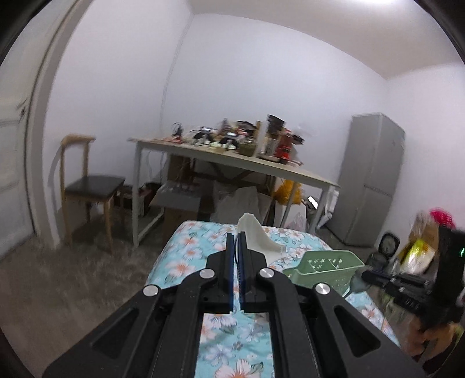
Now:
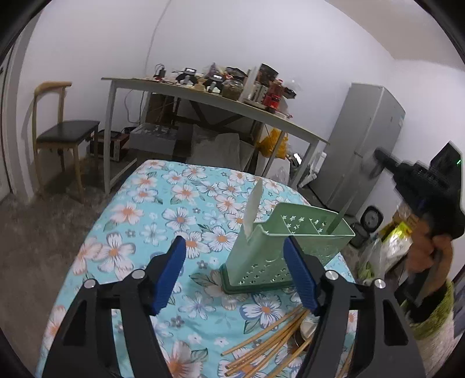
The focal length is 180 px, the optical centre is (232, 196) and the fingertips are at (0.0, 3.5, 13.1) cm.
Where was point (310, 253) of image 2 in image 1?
[332, 283]
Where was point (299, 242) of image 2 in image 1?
[323, 277]
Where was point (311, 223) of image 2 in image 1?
[330, 262]
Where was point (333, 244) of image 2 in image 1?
[348, 274]
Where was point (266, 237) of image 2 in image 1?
[300, 276]
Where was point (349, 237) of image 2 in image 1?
[359, 269]
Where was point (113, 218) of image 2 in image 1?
[171, 273]
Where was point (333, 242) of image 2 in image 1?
[348, 273]
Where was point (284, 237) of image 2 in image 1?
[312, 275]
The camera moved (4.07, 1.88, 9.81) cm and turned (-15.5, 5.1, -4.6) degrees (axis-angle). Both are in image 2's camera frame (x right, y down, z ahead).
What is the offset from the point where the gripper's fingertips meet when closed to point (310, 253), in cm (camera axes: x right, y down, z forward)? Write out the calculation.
In image 1: (332, 283)
Lens distortion: too large to triangulate
Depth ≈ 23.3 cm
Right of the camera ≈ 11.3 cm
Down from the camera ≈ 8.2 cm
Offset = (right, down, depth) - fingertips = (11.3, 8.2, 23.3) - (0.0, 3.5, 13.1) = (11.3, 4.7, 10.2) cm
Would the fingertips close on that exact spot? no
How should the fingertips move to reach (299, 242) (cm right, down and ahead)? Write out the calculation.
In image 1: (323, 277)
Lens distortion: too large to triangulate
Depth ≈ 20.7 cm
Right of the camera ≈ 8.4 cm
Down from the camera ≈ 5.7 cm
Offset = (right, down, depth) - fingertips = (8.4, 5.7, 20.7) - (0.0, 3.5, 13.1) = (8.4, 2.2, 7.6) cm
Would the fingertips close on that exact spot? no
